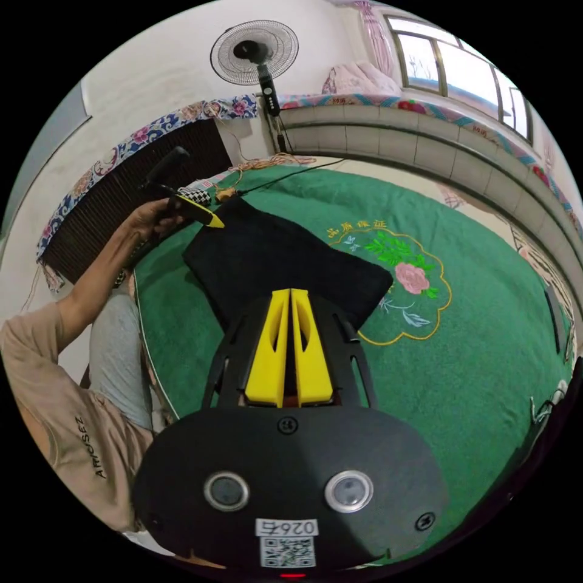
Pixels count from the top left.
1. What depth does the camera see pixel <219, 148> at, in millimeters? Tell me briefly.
Relative to the camera, pixel <219, 148> sits at a depth of 826 mm.
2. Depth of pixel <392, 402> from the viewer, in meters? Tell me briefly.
The distance between the lens and pixel <392, 402> is 0.173 m.
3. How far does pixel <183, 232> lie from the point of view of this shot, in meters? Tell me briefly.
The camera sees pixel <183, 232> at a depth of 0.514 m.
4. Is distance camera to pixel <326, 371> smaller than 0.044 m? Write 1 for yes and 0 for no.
0
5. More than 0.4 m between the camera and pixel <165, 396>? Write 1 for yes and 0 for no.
0
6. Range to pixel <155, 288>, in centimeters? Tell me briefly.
The camera is separated from pixel <155, 288> by 37.6 cm.
